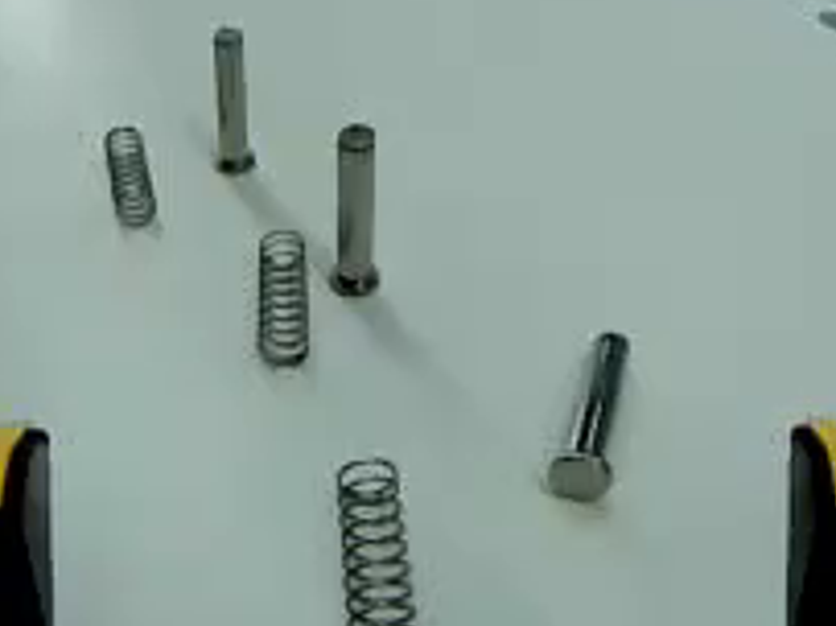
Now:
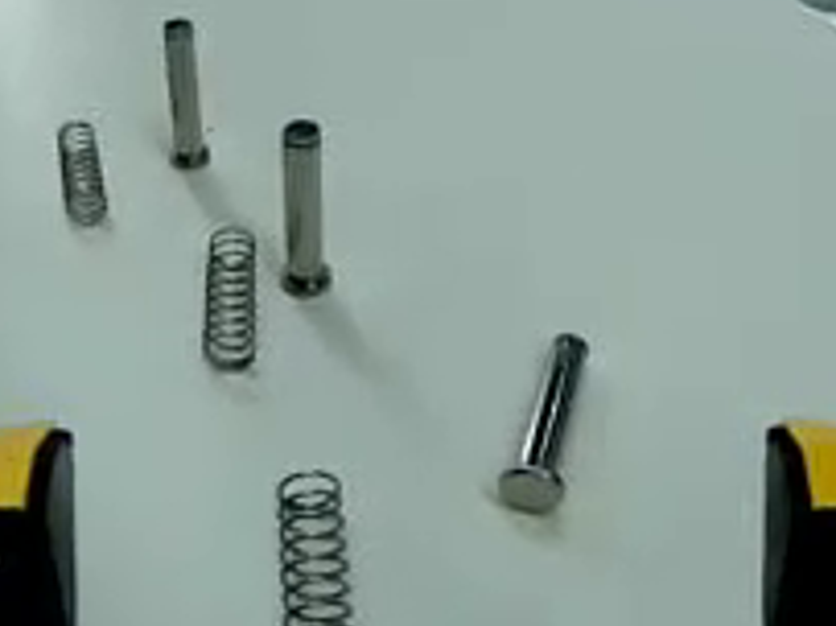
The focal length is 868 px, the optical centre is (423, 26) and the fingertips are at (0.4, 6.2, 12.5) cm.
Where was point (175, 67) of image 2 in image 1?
[224, 76]
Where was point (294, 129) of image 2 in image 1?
[349, 133]
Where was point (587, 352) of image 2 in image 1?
[628, 349]
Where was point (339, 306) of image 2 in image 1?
[387, 306]
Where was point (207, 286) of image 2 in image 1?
[259, 285]
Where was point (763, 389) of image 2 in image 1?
[788, 390]
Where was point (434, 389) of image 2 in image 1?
[480, 384]
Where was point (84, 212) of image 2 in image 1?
[132, 213]
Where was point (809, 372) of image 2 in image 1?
[831, 374]
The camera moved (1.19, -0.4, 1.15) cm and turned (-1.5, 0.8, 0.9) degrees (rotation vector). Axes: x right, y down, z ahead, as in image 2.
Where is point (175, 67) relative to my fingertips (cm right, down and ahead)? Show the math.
Match in image 1: (224, 76)
Lens distortion: too large to triangulate
Depth by eye ≈ 31.2 cm
Right of the camera ≈ -9.2 cm
Down from the camera ≈ 1.5 cm
Offset = (right, down, depth) − fingertips = (-9.2, 1.5, 31.2) − (0.4, 6.2, 12.5) = (-9.6, -4.7, 18.7) cm
Between the fingers? no
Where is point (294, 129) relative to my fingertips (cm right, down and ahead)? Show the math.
Match in image 1: (349, 133)
Lens distortion: small
With the camera's turn undone = (349, 133) rotated by (1.5, -0.8, -0.9) degrees = (339, 111)
Shift in x = 339 − 294 = 45 px
Pixels from centre = 339 − 423 = -84 px
Depth = (focal length × move right − pixels from centre × move ahead) / shift = (868 × 1.19 − (-84) × 1.15) / 45 = (1032.92 − (-96.6)) / 45 = 1129.52 / 45 = 25.1 cm
Right of the camera = (x − centre x) × depth / focal length = (294 − 423) × 25.1 / 868 = -3.7 cm
Down from the camera = (y − centre y) × depth / focal length = (129 − 26) × 25.1 / 868 = 3.0 cm
Offset = (right, down, depth) − fingertips = (-3.7, 3.0, 25.1) − (0.4, 6.2, 12.5) = (-4.1, -3.2, 12.6) cm
Between the fingers? no
